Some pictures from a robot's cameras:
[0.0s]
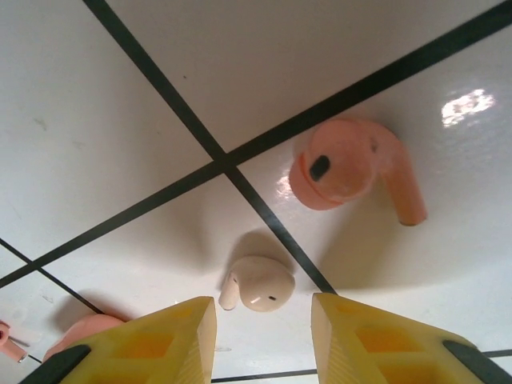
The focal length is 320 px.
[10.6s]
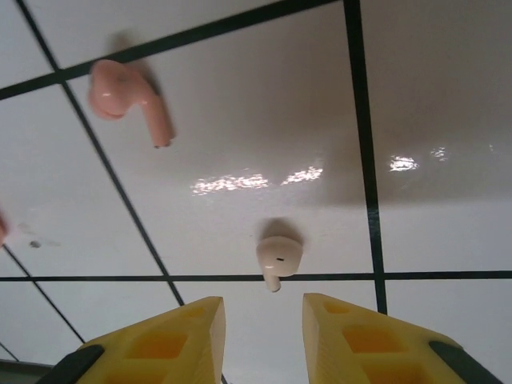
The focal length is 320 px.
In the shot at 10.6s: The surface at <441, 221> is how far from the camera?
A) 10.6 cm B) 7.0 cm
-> A
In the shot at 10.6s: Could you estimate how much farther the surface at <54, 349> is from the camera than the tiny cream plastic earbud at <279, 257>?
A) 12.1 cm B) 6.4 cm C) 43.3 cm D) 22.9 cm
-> A
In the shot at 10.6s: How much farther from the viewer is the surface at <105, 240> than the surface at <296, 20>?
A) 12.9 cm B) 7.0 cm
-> B
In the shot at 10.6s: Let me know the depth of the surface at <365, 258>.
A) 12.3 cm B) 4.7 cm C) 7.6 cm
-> A
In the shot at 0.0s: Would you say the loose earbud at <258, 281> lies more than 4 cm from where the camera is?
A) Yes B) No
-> A
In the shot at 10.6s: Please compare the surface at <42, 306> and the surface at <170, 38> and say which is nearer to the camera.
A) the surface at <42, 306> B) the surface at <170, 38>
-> B
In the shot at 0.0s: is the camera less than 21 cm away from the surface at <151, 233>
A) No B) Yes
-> B
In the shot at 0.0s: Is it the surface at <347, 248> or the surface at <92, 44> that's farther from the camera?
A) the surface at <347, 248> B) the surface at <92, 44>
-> A
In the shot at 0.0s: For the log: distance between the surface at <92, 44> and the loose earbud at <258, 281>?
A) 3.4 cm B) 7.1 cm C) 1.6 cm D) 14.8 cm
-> B
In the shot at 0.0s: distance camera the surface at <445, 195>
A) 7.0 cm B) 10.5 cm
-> A
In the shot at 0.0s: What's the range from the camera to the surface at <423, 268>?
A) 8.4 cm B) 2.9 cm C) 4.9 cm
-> A
